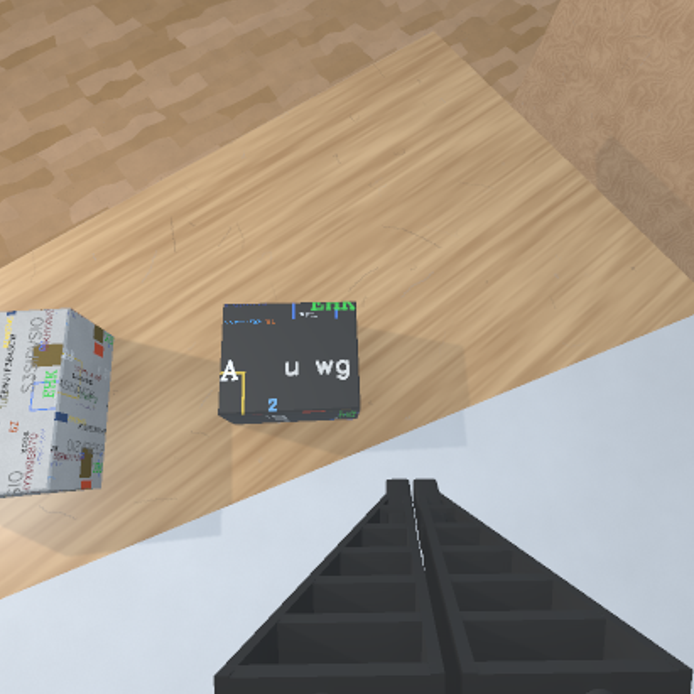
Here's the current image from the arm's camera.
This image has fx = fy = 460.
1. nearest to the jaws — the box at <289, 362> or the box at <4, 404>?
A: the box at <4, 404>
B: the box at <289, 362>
B
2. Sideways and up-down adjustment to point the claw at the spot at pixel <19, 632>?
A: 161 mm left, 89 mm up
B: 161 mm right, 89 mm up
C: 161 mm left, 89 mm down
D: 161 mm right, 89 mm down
C
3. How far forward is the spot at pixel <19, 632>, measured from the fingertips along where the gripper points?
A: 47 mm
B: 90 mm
A
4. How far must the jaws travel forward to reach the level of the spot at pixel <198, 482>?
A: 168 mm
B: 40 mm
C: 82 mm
C
